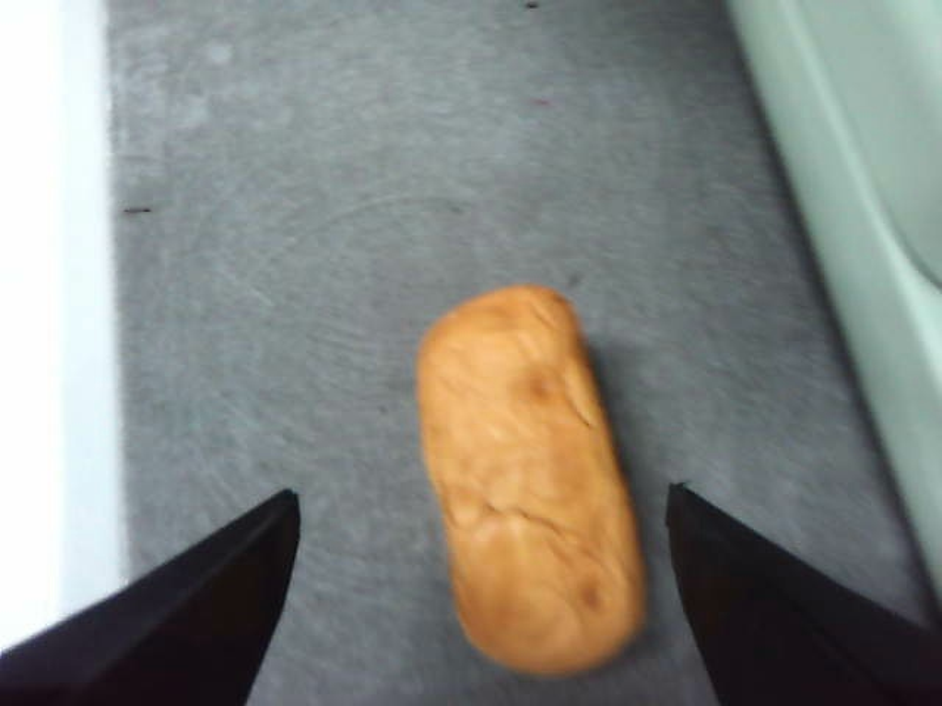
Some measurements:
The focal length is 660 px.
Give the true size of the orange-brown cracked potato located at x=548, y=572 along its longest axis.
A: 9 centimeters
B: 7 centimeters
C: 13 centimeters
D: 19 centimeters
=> A
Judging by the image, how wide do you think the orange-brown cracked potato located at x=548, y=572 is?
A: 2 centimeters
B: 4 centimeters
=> B
